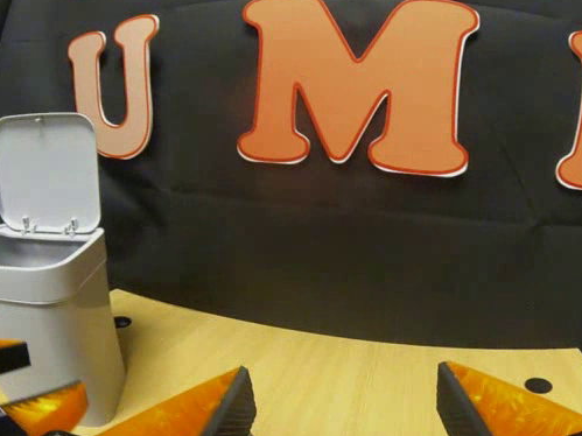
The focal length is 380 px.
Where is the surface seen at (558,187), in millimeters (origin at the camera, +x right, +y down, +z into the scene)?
(393, -51, 445)

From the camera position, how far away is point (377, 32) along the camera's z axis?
17.99 inches

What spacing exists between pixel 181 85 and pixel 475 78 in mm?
467

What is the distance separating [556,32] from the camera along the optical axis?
37.2 cm

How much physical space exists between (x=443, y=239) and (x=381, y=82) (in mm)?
281

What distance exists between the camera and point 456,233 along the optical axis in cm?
52.0

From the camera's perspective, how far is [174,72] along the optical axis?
57.4 cm

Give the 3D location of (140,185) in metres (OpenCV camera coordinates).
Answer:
(-0.290, -0.068, 0.670)

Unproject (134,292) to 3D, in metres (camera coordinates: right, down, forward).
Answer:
(-0.358, 0.190, 0.779)

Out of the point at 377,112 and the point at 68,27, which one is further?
the point at 68,27

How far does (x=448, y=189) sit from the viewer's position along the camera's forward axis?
0.50m

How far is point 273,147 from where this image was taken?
1.831ft

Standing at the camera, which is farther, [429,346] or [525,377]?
[429,346]

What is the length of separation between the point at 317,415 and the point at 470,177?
0.44m

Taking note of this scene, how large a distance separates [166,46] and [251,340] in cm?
61.7

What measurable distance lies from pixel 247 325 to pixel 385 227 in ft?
1.15

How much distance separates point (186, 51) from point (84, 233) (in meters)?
0.37

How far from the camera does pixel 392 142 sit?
0.50 metres

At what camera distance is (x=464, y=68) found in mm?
437

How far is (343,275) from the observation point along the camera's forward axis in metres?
0.60

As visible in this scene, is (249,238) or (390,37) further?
(249,238)
